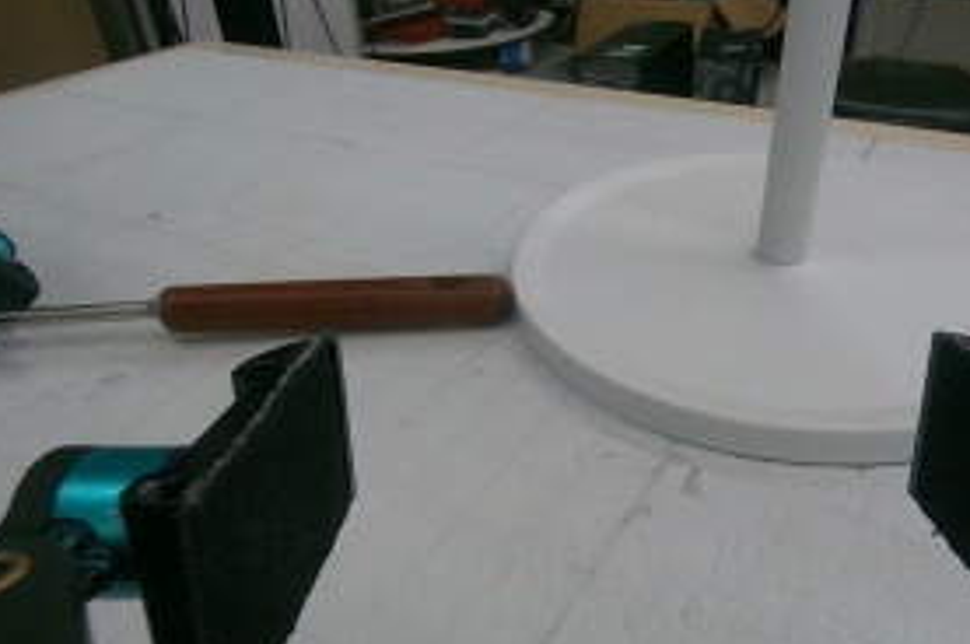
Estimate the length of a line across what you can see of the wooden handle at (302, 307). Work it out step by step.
Actual size ~ 12.4 cm
Edges: (159, 313), (509, 299)
Apparent size = sqrt((509 - 159)**2 + (313 - 299)**2) = 350 px
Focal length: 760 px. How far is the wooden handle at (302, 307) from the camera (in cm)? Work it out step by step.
Depth = focal length * actual size / apparent size = 760 * 12.4 / 350 = 26.9 cm
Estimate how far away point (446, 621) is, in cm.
17.7
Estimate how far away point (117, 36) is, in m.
1.99
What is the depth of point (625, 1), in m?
2.65
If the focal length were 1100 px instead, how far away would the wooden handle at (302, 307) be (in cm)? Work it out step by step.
Depth = focal length * actual size / apparent size = 1100 * 12.4 / 350 = 39.0 cm
